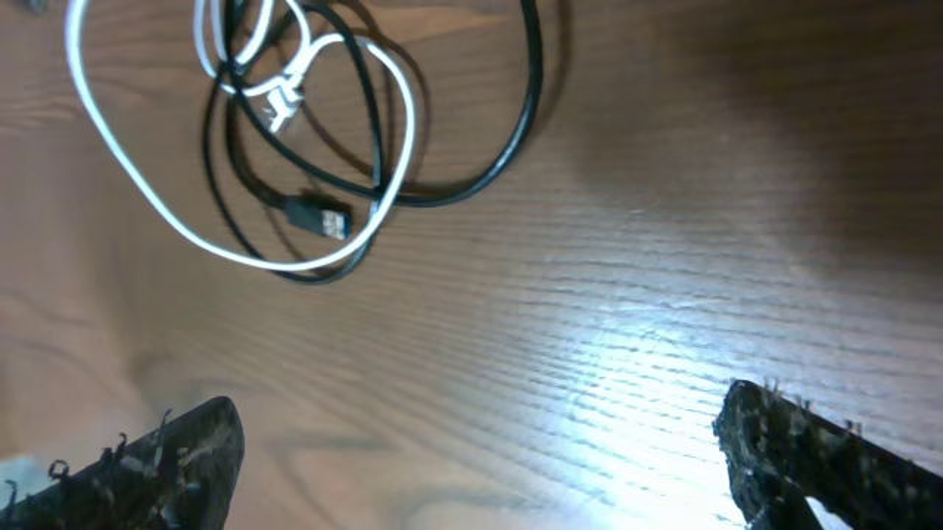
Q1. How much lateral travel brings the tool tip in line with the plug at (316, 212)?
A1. 7.1cm left

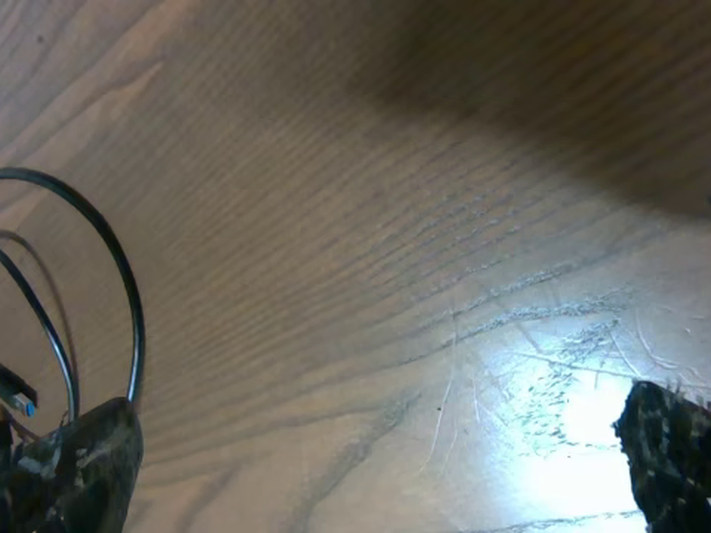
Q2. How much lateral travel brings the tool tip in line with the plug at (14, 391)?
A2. 23.3cm left

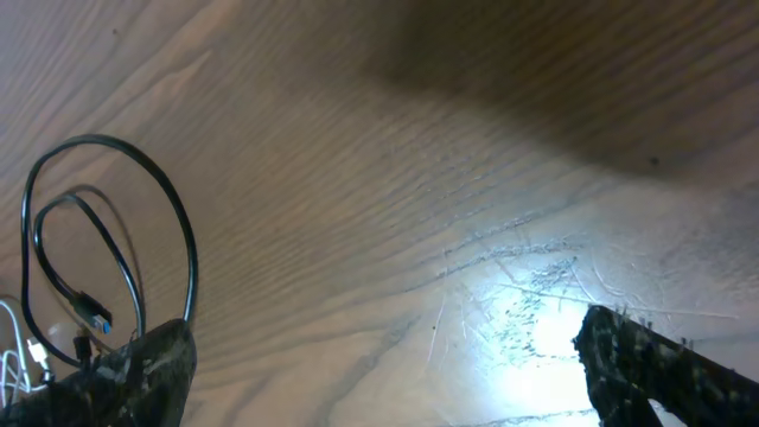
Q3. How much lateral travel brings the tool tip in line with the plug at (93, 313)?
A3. 23.3cm left

